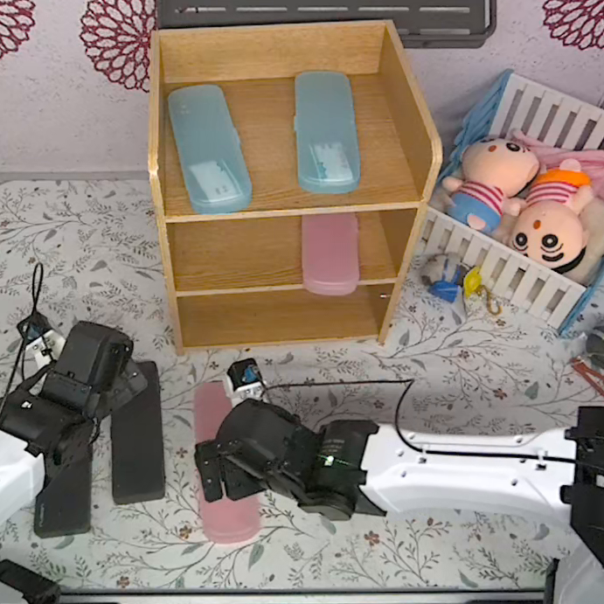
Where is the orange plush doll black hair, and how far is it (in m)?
(558, 224), 0.985 m
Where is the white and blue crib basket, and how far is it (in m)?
(538, 185), 1.046 m
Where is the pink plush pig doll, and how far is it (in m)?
(495, 170), 1.050 m
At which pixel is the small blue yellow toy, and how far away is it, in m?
(466, 281), 1.040 m
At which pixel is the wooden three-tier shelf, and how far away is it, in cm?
(237, 282), 87.7 cm
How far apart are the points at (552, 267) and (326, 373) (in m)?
0.377
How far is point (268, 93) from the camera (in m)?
0.883
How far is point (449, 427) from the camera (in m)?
0.925
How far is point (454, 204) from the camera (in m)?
1.045
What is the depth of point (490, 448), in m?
0.514
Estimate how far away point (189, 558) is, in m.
0.819
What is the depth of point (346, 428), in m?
0.613
